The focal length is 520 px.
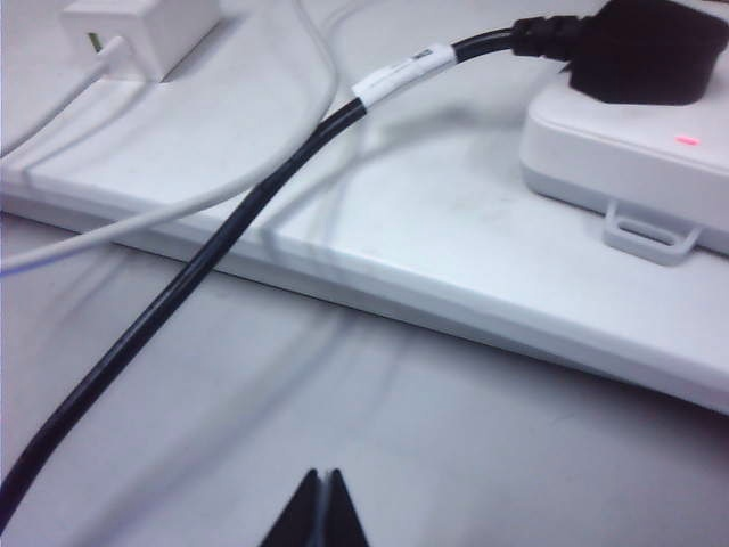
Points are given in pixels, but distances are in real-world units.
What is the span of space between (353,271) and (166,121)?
11.5 cm

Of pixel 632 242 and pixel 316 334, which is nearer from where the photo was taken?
pixel 632 242

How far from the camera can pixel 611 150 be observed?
0.468 ft

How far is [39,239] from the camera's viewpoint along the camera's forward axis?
233 millimetres

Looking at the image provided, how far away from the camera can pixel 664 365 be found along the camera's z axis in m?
0.131

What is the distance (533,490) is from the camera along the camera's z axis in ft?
0.510

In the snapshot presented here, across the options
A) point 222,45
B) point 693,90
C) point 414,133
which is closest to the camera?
point 693,90

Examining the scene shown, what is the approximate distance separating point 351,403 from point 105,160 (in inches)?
5.21

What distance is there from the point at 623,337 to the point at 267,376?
12.0 cm

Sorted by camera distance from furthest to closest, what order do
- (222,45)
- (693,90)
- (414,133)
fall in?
(222,45) → (414,133) → (693,90)

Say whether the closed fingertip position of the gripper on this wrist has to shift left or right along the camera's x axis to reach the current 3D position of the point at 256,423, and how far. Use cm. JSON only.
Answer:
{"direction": "left", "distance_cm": 3.0}

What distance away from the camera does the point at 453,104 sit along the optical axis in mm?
209

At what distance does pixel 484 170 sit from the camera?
0.591 feet

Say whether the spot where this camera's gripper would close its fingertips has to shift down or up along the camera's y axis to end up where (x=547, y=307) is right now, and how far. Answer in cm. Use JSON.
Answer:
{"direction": "up", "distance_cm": 2.8}

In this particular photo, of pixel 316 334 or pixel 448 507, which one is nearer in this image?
pixel 448 507

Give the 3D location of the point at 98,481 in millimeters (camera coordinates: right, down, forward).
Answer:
(-88, 68, 169)

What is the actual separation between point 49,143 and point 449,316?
0.176 meters

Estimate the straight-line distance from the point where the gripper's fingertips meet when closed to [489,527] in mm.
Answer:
78

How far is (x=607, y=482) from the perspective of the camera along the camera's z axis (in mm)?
154

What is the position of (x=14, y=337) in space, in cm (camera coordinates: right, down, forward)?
(-14.0, 2.6, 20.4)

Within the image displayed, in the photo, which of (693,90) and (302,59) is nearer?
(693,90)

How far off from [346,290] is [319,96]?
9.6 cm

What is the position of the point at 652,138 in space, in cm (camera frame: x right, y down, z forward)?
(7.5, -3.6, 13.9)

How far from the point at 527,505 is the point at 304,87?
0.600ft

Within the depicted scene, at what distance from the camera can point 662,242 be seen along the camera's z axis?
14.9 centimetres

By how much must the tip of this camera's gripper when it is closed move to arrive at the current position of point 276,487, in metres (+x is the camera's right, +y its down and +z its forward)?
(-0.021, 0.031, 0.068)

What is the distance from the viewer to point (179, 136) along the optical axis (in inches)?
8.19
